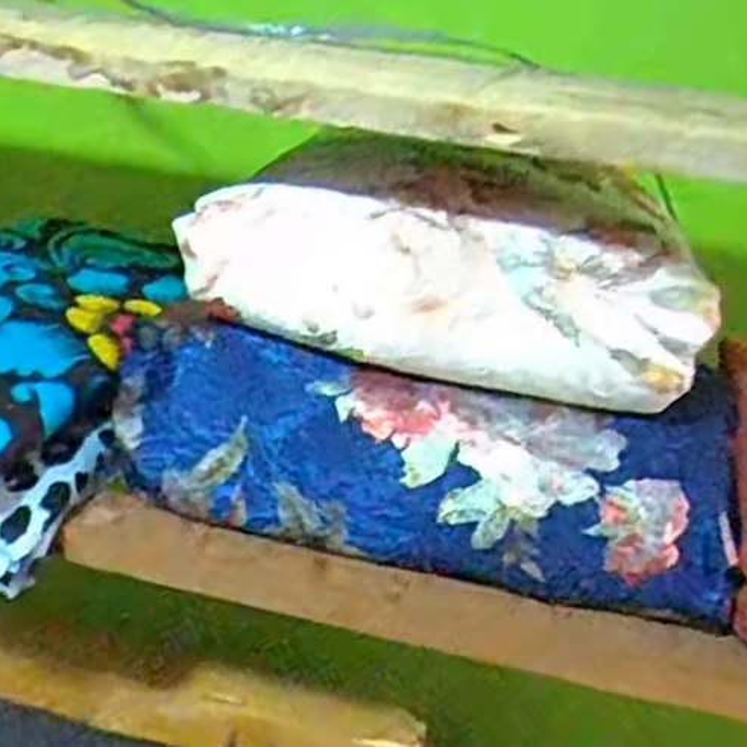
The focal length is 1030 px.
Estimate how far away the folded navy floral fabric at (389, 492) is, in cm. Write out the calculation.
Endpoints: (117, 441), (732, 496)
Physical span ≈ 29.0 cm
Span in the image = √((732 - 117)² + (496 - 441)²) = 617 px
Depth = focal length × physical span / span in the image = 1030 × 29.0 / 617 = 48.4 cm
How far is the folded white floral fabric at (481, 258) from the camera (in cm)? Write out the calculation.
Endpoints: (172, 220), (722, 313)
Physical span ≈ 27.5 cm
Span in the image = √((722 - 172)² + (313 - 220)²) = 558 px
Depth = focal length × physical span / span in the image = 1030 × 27.5 / 558 = 50.8 cm
